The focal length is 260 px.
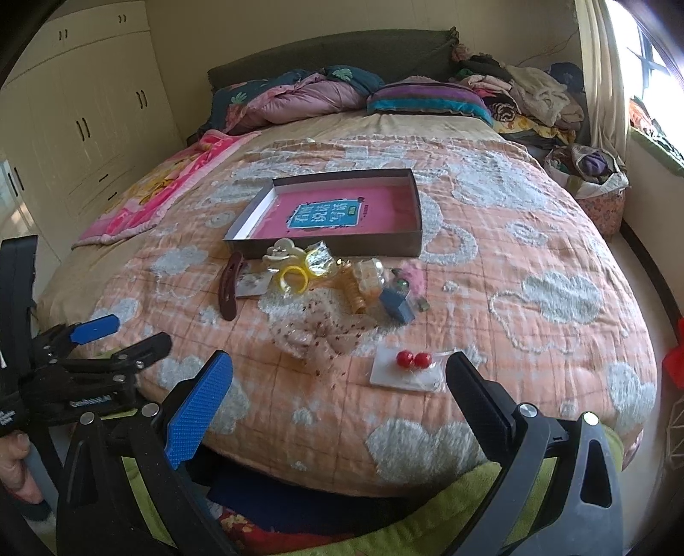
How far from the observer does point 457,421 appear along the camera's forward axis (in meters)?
0.202

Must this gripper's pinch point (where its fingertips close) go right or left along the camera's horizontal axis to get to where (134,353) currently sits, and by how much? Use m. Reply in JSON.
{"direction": "left", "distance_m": 0.131}

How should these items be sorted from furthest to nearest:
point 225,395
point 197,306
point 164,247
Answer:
1. point 164,247
2. point 197,306
3. point 225,395

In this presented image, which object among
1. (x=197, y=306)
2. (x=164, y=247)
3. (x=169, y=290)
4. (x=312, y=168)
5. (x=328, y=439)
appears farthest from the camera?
(x=312, y=168)

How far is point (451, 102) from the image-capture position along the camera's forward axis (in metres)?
0.961

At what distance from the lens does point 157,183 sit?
3.046 ft

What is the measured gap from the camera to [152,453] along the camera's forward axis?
48 mm

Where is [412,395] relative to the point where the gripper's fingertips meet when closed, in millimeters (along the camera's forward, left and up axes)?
(98, -68, -72)

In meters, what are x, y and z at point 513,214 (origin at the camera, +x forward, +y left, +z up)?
(0.390, -0.316, 0.122)

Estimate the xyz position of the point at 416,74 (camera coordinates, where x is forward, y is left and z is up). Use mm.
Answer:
(1457, -575, 1559)

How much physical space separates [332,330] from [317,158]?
0.574 metres

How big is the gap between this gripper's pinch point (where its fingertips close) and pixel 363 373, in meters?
0.136

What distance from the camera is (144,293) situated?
1.287 ft

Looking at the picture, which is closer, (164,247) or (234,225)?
(234,225)

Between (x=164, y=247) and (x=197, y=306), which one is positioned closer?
(x=197, y=306)

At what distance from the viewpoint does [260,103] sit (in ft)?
3.725

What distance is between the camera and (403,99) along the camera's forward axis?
1.021 m

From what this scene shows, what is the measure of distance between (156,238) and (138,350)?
0.545m

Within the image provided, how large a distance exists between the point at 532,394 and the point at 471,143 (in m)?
0.745

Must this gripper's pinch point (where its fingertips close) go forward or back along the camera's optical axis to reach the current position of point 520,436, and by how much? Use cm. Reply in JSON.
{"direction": "back", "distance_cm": 7.3}

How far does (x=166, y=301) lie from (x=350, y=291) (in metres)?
0.305

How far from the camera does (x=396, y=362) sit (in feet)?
0.812

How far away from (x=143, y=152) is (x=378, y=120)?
2.385 meters

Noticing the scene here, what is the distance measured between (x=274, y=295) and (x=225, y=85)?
8.014ft

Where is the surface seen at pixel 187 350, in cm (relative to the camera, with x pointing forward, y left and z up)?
(29.8, 20.2, -9.2)

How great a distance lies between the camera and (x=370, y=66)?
1.484 m

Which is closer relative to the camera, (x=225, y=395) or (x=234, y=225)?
(x=225, y=395)
